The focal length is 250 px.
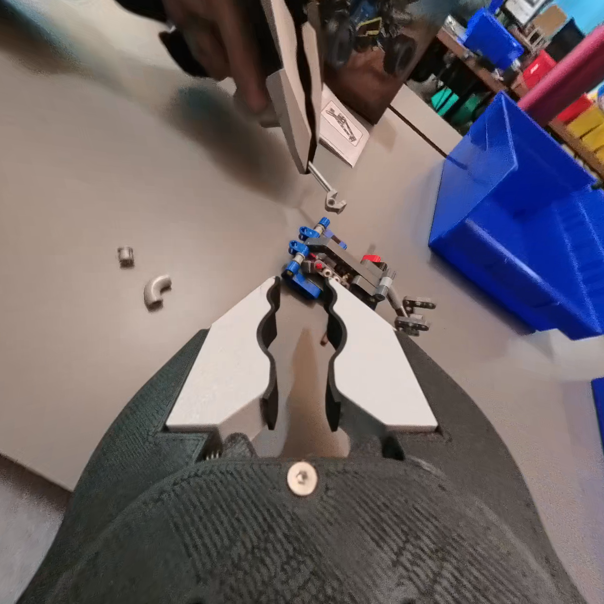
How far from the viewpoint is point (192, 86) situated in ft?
0.77

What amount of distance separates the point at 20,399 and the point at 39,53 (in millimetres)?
238

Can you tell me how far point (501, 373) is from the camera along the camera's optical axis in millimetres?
255

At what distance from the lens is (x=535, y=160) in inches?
15.91

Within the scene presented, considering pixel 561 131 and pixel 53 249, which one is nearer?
pixel 53 249

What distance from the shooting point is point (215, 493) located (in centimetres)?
4.7

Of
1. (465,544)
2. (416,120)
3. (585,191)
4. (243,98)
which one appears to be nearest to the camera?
(465,544)

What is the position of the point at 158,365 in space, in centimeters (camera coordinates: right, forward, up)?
(-7.4, 13.1, -3.3)

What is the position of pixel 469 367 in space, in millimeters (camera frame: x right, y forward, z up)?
(157, 238, -61)

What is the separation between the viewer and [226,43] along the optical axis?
171 millimetres

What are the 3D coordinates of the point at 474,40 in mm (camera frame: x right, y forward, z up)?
(806, 1186, 1223)

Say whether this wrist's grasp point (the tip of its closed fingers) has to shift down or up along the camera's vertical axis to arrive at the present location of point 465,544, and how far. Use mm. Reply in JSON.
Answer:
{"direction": "down", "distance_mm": 54}

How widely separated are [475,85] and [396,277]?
5.496 ft

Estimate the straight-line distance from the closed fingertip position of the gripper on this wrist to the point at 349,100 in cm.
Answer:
34.7

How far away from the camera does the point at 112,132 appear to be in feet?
0.58

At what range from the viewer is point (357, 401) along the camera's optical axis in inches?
2.69

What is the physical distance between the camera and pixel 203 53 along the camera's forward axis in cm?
19.6

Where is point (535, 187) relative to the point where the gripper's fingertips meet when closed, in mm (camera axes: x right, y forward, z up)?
(392, 273, 178)

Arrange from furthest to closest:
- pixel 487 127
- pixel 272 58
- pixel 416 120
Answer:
pixel 416 120 → pixel 487 127 → pixel 272 58

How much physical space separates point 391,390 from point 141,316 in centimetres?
13.2

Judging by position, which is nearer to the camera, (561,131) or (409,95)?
(409,95)

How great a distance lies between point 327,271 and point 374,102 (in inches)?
12.61

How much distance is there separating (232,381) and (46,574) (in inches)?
1.75

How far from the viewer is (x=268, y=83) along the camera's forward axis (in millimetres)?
171

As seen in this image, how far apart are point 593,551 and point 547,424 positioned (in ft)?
0.32

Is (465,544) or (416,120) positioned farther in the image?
(416,120)

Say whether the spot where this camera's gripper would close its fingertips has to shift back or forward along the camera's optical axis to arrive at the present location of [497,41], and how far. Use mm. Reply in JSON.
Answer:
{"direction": "forward", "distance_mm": 1011}
